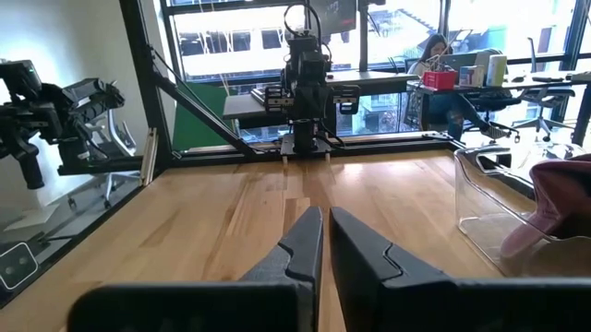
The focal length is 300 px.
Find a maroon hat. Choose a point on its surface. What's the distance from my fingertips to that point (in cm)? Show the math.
Where the fingertips would meet: pixel (330, 218), depth ≈ 10.9 cm
Maroon hat: pixel (560, 176), depth ≈ 23.8 cm
Ahead = object depth - fingertip depth = 23.8 - 10.9 = 12.9 cm
Right of the fingertips ≈ 19.8 cm
Down from the fingertips ≈ -1.2 cm
Total distance = √(ahead² + right² + down²) = √(12.9² + 19.8² + (-1.2)²) = 23.7 cm
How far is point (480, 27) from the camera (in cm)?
341.5
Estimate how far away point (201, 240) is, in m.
0.439
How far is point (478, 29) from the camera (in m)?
3.424
